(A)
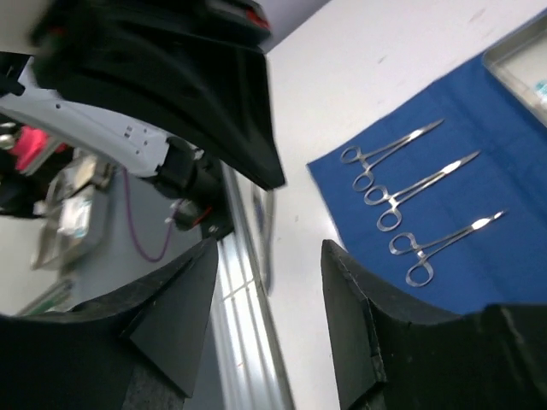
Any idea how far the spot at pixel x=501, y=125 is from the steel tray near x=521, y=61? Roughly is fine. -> 88 millimetres
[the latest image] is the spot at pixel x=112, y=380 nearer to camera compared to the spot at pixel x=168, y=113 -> yes
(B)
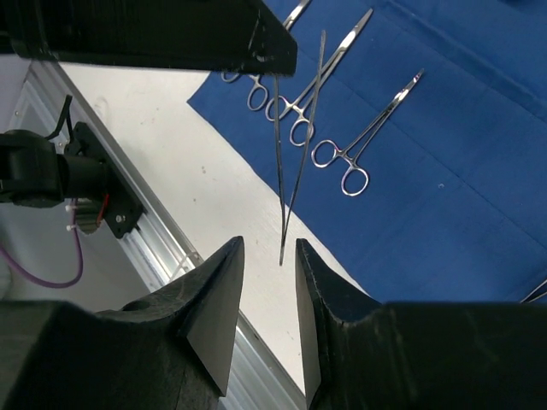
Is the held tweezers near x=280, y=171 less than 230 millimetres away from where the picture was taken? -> no
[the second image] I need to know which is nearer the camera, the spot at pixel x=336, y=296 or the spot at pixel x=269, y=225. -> the spot at pixel x=336, y=296
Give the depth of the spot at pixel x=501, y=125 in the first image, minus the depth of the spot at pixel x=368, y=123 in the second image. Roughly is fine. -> 73 millimetres
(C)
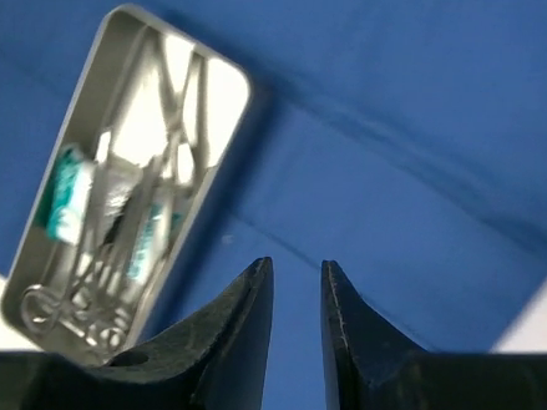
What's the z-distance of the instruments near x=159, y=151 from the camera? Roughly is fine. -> 278 millimetres
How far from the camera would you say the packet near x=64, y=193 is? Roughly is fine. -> 274 millimetres
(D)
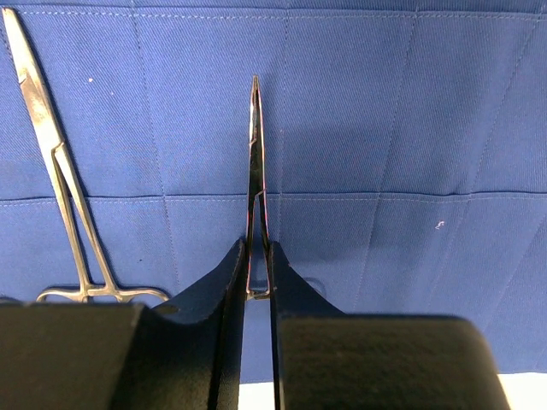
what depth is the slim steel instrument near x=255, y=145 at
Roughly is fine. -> 126 millimetres
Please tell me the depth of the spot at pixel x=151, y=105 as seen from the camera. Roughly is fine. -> 117 millimetres
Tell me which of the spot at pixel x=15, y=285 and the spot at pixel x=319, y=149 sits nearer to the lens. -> the spot at pixel x=319, y=149
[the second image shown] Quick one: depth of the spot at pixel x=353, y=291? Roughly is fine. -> 87 millimetres
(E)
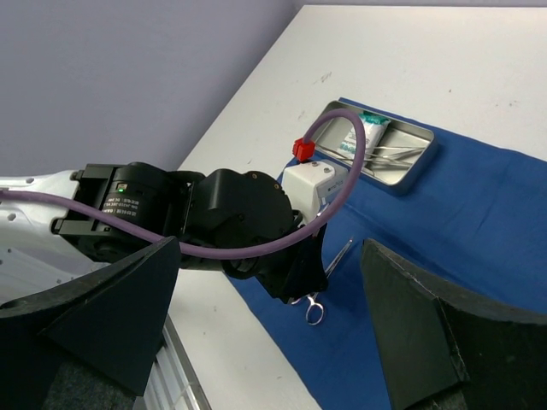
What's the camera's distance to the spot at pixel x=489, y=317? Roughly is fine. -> 62 millimetres
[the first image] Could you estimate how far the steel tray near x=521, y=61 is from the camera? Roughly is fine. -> 399 millimetres
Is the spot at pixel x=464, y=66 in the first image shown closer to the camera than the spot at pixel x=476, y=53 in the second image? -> no
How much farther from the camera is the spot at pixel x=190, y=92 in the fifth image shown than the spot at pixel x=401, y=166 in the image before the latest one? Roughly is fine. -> 673 millimetres
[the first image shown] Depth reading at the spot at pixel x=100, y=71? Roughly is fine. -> 133 millimetres
